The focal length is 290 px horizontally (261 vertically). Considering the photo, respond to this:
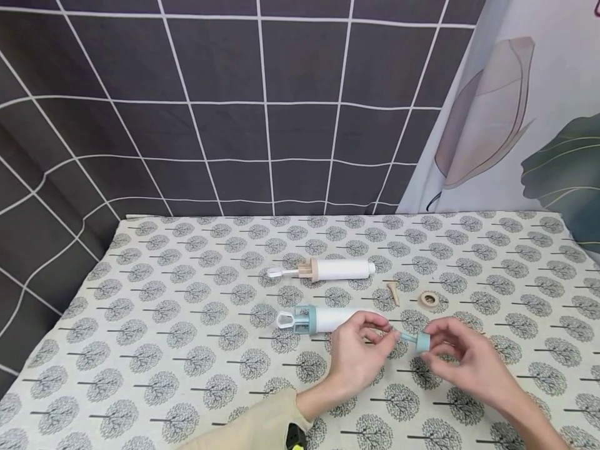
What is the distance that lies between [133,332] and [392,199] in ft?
1.95

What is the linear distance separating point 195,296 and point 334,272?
26.9 centimetres

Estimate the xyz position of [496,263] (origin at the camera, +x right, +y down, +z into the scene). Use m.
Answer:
(0.400, 0.087, 0.589)

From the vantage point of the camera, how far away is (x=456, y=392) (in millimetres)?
427

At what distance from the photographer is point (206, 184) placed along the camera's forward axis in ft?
2.10

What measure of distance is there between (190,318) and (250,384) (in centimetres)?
16.6

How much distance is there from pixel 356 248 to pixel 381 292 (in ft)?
0.40

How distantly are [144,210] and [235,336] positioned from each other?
0.40 metres

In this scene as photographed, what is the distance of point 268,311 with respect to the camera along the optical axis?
532 millimetres

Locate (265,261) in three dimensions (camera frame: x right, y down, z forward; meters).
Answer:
(-0.072, 0.084, 0.613)

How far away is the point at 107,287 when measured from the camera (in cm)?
57.2

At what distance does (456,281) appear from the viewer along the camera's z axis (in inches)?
22.07

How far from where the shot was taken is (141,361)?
18.57 inches

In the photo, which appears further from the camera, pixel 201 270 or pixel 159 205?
pixel 159 205

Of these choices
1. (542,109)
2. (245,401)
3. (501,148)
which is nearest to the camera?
(245,401)

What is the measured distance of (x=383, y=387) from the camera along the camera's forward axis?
17.15 inches

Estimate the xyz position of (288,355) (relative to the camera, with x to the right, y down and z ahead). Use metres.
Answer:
(-0.019, 0.235, 0.477)

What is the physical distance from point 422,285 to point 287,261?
0.27m

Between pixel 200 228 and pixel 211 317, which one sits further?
pixel 200 228

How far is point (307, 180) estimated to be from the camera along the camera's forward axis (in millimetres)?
634

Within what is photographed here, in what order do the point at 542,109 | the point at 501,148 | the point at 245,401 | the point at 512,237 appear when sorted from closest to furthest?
the point at 245,401 → the point at 542,109 → the point at 501,148 → the point at 512,237

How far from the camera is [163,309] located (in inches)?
21.18
